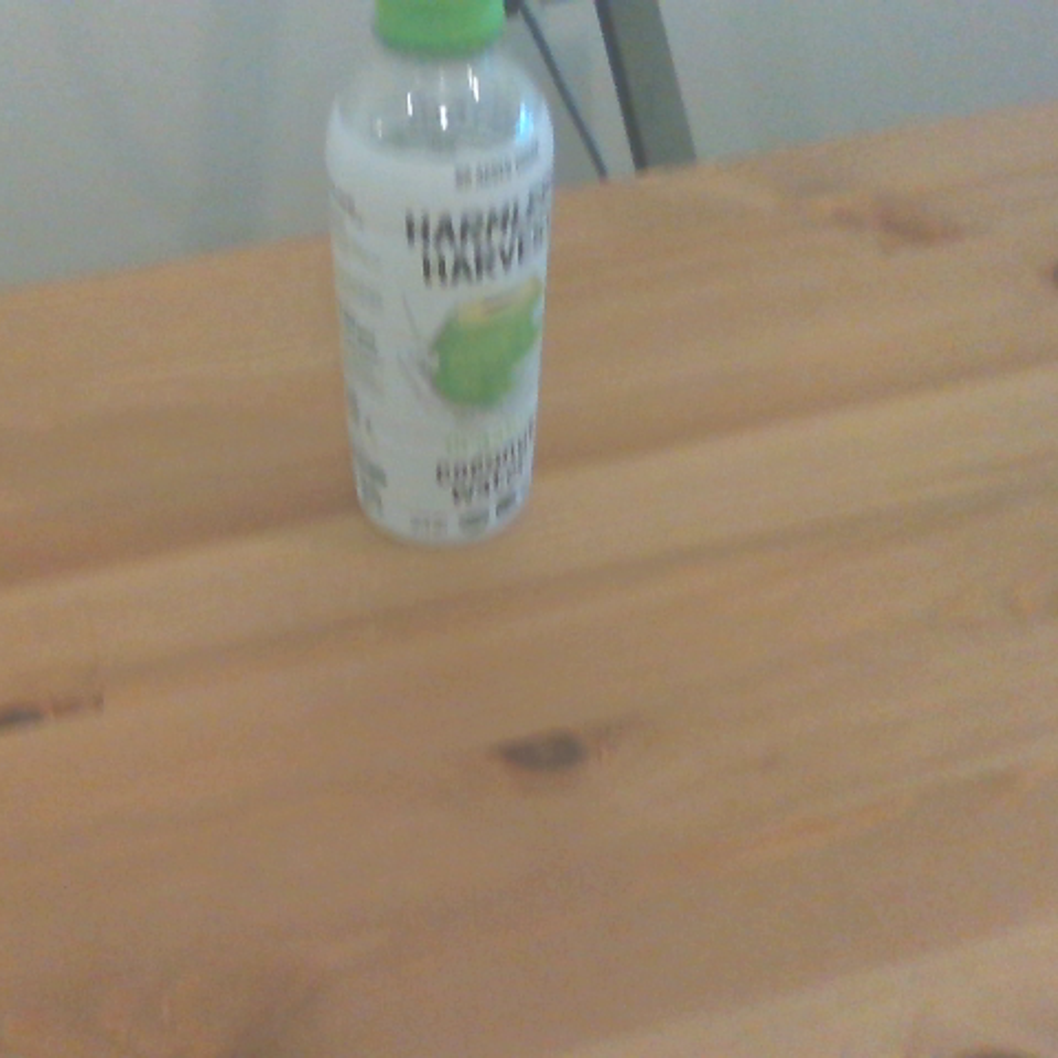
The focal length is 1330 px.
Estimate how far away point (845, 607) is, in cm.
41.2
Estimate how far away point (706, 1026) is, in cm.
33.1
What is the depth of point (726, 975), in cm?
33.9
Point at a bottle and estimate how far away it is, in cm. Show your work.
Position in the image: (439, 289)
Edges: (336, 272), (545, 272)
Apparent size = 545 − 336 = 209 px
Real size ≈ 5.9 cm
Depth = focal length × real size / apparent size = 1330 × 5.9 / 209 = 37.5 cm
